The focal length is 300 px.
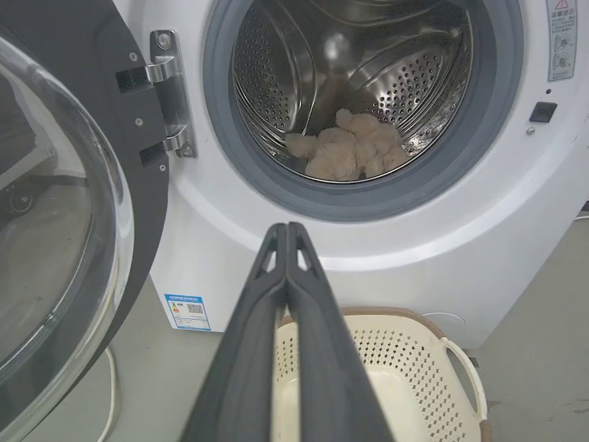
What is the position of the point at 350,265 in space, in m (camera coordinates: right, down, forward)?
(0.083, 0.068, 0.458)

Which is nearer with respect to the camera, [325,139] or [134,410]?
[134,410]

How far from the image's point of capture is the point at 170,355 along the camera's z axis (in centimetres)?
58.7

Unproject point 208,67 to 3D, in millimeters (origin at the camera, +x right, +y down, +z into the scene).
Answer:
(-93, -163, 312)

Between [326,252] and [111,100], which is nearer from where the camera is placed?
[111,100]

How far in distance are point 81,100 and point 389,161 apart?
20.97 inches

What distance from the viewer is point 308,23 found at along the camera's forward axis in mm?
586

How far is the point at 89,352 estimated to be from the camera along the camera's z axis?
22.6 centimetres

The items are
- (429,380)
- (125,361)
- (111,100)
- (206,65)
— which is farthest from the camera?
(125,361)

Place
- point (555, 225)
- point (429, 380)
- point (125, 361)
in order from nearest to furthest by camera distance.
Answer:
point (555, 225)
point (429, 380)
point (125, 361)

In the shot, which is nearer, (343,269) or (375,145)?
(343,269)

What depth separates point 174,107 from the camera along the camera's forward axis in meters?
0.336

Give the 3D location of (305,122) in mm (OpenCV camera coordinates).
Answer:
(25, -235, 705)

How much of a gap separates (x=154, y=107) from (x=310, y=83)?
44.9 cm

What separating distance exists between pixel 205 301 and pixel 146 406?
0.207 m

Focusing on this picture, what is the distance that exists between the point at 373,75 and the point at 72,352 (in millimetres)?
686

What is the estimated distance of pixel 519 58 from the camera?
282 mm

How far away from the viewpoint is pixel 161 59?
0.996ft

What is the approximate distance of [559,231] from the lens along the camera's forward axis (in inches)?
15.04

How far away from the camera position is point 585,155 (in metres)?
0.318

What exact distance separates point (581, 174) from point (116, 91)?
0.499 metres

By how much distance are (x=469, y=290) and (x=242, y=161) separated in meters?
0.397

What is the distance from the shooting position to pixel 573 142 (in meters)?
0.311
